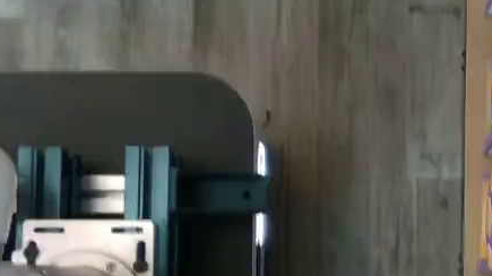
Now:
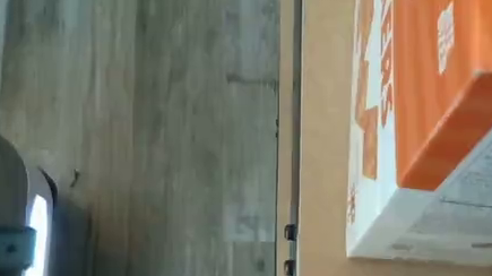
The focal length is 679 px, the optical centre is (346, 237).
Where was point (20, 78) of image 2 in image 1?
[212, 19]
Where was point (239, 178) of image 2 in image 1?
[422, 113]
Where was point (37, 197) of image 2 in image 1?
[260, 143]
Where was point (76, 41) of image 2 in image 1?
out of view
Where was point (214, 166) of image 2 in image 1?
[397, 102]
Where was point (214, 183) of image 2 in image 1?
[397, 120]
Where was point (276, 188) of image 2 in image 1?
[461, 123]
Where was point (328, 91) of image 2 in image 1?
out of view
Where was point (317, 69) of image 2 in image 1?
out of view
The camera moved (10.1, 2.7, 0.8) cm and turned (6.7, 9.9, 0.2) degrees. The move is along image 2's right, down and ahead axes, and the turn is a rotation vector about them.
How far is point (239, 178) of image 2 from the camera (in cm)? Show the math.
Match in image 1: (422, 113)
Lens distortion: small
Corrected for the turn = (422, 113) rotated by (-6.7, -9.9, -0.2) degrees = (304, 194)
Shift in x = 304 − 239 = 65 px
Pixels from centre = 304 − 346 = -42 px
Depth = (focal length × move right − pixels from centre × move ahead) ÷ shift = (679 × 10.1 − (-42) × 0.8) ÷ 65 = (6857.9 − (-33.6)) ÷ 65 = 6891.5 ÷ 65 = 106.0 cm
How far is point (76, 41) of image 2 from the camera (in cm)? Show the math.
Match in image 1: out of view, so can't triangulate
Estimated depth ≈ 107.4 cm
